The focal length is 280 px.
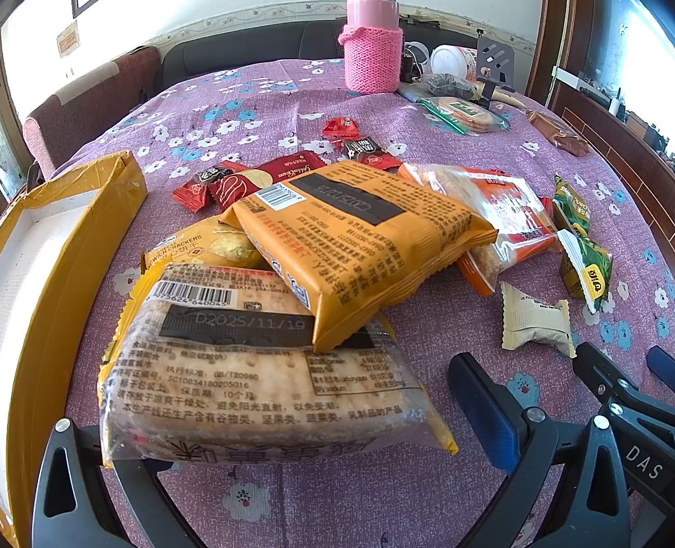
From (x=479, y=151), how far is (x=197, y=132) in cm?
29.5

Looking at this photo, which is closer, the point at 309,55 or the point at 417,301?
the point at 417,301

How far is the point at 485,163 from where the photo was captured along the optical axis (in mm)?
214

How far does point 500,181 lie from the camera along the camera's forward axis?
0.138m

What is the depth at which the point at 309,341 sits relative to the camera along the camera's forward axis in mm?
74

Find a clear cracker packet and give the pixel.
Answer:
[256, 377]

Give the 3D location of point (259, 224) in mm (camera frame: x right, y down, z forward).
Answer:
(-29, -18, 98)

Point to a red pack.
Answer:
(274, 176)

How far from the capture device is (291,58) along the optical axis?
103.3 centimetres

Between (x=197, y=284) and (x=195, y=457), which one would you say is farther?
(x=197, y=284)

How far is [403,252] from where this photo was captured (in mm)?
77

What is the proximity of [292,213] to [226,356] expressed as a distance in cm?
5.8

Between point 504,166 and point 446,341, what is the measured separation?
0.195m

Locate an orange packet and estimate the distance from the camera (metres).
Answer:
[368,247], 0.076 metres

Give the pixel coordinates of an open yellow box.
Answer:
[99,193]

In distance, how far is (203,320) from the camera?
0.225ft

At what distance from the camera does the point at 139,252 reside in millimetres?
150

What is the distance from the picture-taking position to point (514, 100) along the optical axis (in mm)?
368

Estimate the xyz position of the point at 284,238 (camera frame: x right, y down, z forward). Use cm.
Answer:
(-1.7, -1.2, 8.8)

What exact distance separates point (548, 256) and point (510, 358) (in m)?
0.092

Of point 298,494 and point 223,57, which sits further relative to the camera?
point 223,57
